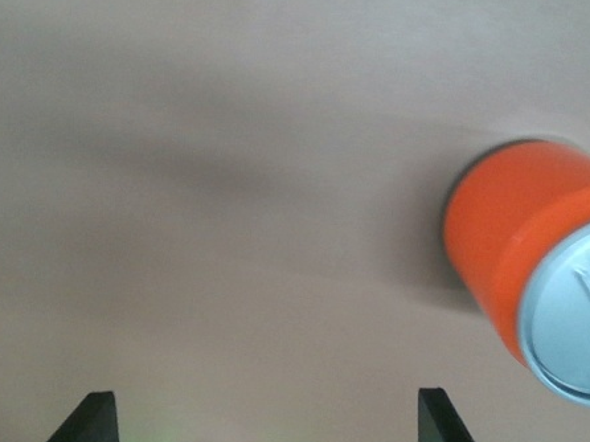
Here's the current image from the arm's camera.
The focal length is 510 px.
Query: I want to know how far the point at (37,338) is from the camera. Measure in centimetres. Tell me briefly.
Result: The point at (37,338) lies at roughly 64.2 cm from the camera.
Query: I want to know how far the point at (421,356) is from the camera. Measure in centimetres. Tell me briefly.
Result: The point at (421,356) lies at roughly 63.0 cm from the camera.
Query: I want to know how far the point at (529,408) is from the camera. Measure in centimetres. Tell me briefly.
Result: The point at (529,408) lies at roughly 65.1 cm from the camera.
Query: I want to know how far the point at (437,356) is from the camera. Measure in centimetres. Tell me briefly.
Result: The point at (437,356) lies at roughly 62.9 cm from the camera.
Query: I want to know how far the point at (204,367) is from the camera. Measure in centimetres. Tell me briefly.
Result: The point at (204,367) lies at roughly 64.8 cm from the camera.
